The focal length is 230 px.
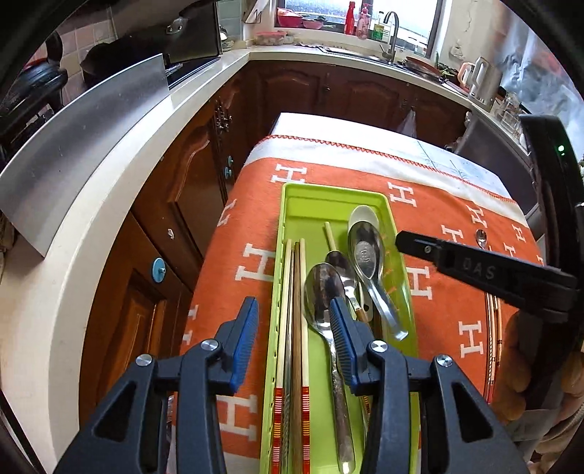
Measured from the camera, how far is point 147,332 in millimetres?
260

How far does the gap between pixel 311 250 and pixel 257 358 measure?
0.124 metres

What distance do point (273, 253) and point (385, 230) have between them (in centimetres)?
12.3

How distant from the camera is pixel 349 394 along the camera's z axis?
16.2 centimetres

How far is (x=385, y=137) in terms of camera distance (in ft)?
1.399

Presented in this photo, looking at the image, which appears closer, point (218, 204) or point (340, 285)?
point (340, 285)

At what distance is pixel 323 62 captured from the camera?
0.654 m

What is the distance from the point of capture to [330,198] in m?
0.245

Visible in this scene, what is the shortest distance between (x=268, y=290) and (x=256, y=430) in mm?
134

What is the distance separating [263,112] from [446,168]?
0.787 m

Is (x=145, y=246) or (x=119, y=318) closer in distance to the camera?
(x=119, y=318)

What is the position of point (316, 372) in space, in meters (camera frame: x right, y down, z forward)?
(0.022, 0.109, 0.172)

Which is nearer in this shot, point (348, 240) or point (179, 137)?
point (348, 240)

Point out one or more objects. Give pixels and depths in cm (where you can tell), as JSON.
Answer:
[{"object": "large steel spoon", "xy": [321, 288], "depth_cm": 19.3}, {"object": "green tray", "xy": [288, 218]}, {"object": "orange cloth", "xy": [449, 298], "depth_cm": 21.9}, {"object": "pale counter", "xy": [110, 204], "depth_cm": 15.5}, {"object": "steel soup spoon", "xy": [366, 252], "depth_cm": 21.9}]

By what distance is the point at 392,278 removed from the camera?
0.652ft

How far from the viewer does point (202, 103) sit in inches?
13.07

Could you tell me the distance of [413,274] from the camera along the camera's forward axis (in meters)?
0.235

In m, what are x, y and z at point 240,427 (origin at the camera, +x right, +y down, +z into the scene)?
(-0.042, 0.152, 0.141)
